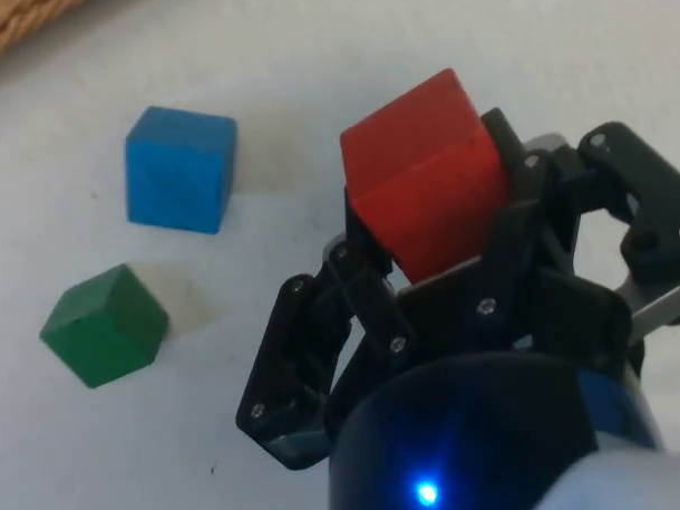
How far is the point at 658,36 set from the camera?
0.363 meters

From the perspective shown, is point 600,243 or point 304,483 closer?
point 600,243

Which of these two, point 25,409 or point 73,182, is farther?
point 25,409

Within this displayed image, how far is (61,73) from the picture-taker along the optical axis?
37.2 centimetres

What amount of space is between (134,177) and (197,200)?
3.3cm

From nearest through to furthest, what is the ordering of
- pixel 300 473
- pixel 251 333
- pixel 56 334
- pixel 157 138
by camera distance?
pixel 157 138, pixel 56 334, pixel 251 333, pixel 300 473

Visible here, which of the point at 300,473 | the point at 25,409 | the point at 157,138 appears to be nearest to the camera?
the point at 157,138

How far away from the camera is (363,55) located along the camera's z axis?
367 mm

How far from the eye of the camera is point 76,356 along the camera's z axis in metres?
0.416

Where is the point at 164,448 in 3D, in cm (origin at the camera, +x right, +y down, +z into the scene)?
(-13.7, 15.1, 53.0)

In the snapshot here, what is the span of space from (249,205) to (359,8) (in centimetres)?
13.3

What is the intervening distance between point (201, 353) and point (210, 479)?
5.23 inches

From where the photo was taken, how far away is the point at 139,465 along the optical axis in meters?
0.541

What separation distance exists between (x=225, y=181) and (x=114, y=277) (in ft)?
0.356

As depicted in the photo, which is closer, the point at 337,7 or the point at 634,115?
the point at 337,7

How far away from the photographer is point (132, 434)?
0.523 m

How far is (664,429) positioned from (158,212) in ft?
1.333

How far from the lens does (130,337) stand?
0.411 metres

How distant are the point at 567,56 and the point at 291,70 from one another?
14.9 cm

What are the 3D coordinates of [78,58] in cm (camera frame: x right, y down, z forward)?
(-14.0, -10.5, 36.8)

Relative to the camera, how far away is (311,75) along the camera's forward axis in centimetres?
37.3

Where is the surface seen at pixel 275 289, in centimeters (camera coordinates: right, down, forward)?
(-4.3, 2.3, 45.0)

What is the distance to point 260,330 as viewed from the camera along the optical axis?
0.469 meters
